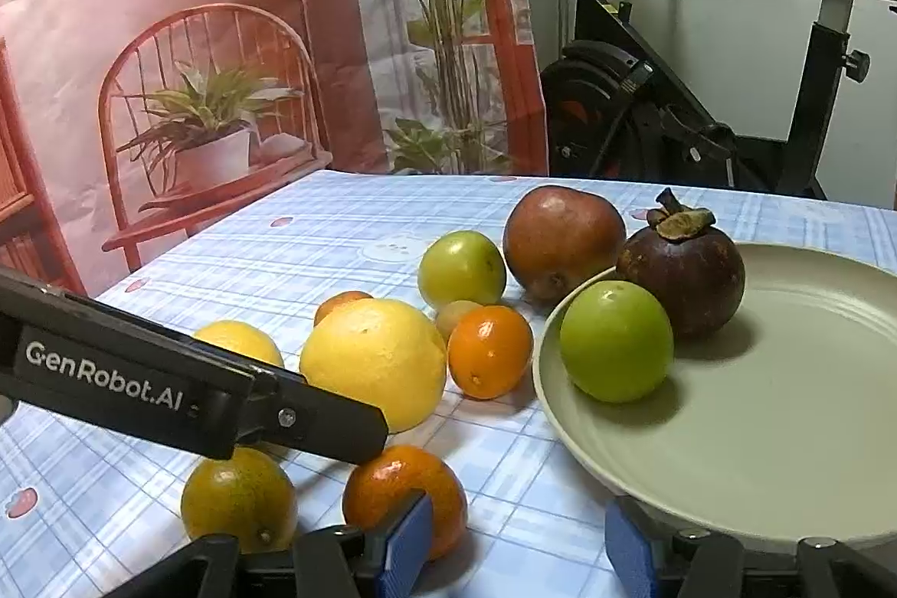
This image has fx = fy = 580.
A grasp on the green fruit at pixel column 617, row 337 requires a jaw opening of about 4.5 cm.
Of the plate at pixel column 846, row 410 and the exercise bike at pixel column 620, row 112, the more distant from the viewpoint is the exercise bike.
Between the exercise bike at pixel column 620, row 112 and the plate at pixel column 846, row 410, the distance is 111.0 cm.
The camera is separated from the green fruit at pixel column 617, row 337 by 21.7 cm.
